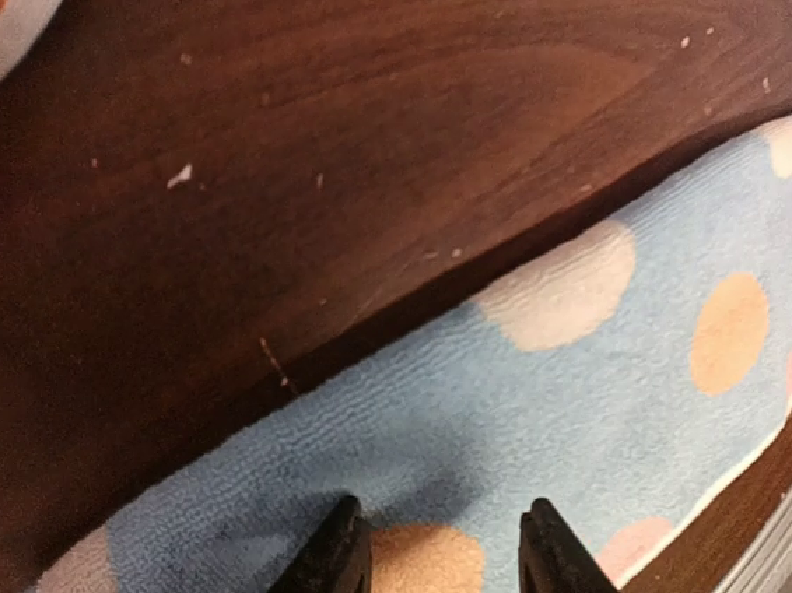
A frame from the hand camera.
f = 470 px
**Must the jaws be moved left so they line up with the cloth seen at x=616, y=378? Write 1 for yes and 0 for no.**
0

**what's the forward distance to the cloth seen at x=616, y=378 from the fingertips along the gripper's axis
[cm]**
4 centimeters

